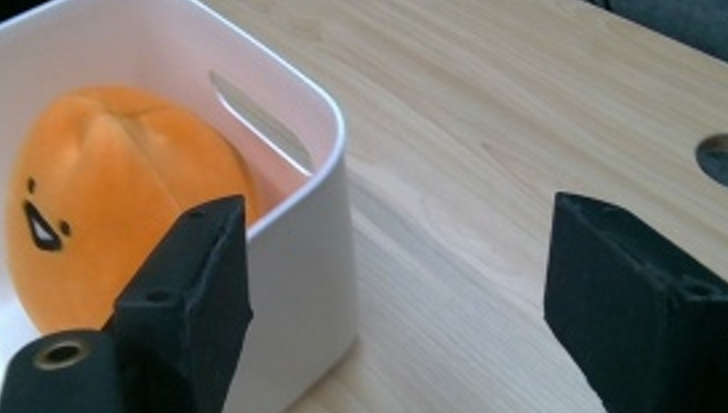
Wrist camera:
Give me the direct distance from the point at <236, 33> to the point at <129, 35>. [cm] 8.4
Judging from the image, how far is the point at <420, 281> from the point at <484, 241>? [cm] 4.7
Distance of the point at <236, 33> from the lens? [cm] 24.1
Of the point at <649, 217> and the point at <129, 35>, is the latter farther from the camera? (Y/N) N
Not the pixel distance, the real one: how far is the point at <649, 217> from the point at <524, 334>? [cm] 11.2
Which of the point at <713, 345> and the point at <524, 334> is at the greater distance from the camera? point at <524, 334>
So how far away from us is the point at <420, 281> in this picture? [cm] 33.3
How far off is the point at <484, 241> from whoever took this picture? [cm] 34.6
